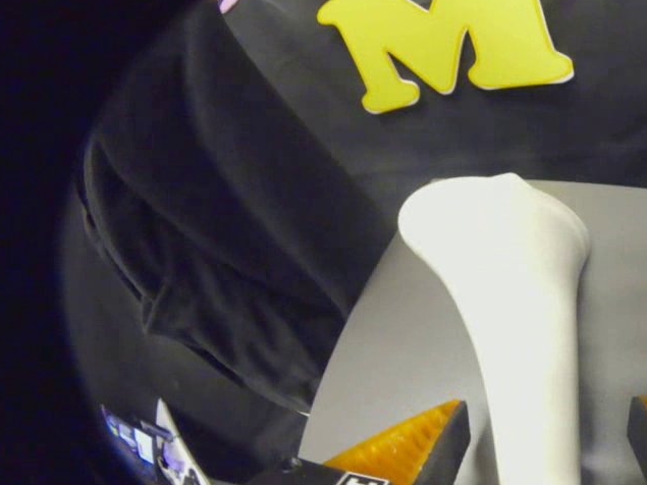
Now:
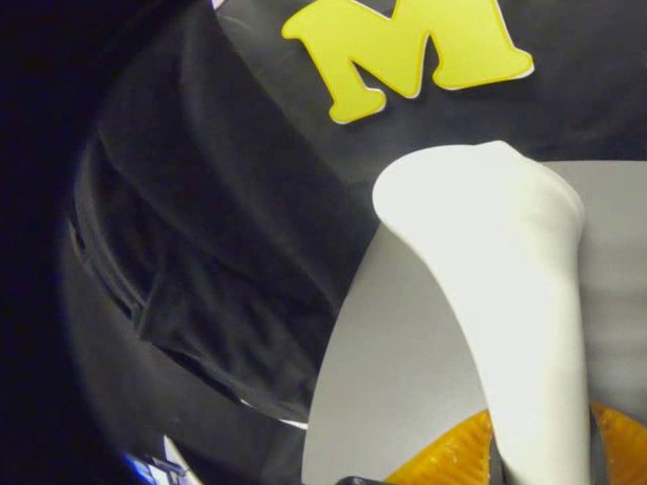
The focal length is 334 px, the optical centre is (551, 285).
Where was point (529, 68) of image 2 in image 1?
[568, 73]
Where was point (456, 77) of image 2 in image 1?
[493, 77]
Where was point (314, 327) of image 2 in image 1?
[321, 330]
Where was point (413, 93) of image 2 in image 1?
[447, 89]
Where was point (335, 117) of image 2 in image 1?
[368, 106]
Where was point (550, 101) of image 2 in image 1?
[589, 109]
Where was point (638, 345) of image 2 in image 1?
[634, 393]
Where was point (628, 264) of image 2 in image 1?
[640, 304]
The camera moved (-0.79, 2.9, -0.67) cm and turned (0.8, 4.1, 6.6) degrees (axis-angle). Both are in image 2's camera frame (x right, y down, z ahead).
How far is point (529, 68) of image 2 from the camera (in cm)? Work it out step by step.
In image 1: (568, 73)
Lens distortion: too large to triangulate
Depth by eye: about 39.1 cm
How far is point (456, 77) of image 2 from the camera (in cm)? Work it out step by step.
In image 1: (493, 77)
Lens distortion: too large to triangulate
Depth by eye: about 38.6 cm
